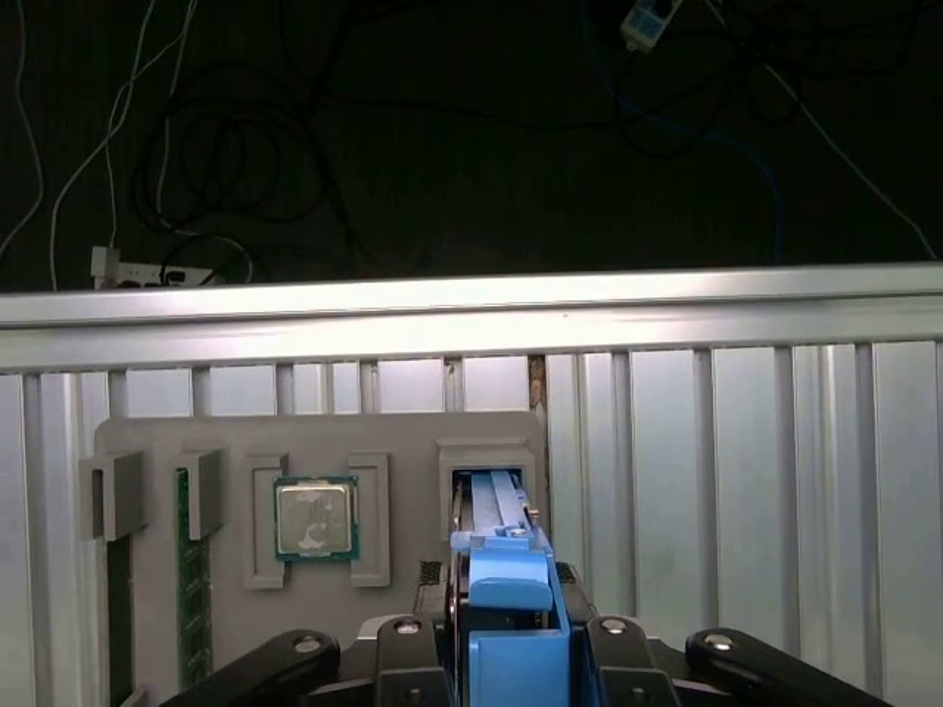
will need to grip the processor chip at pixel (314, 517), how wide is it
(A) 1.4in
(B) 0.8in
A
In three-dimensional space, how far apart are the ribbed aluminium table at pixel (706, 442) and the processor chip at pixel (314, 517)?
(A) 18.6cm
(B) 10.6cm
A
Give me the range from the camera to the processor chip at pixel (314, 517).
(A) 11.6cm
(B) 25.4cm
B
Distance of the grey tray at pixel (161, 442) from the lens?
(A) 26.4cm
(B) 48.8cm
A
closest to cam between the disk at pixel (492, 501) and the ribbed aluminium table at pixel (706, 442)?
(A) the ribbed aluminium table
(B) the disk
B
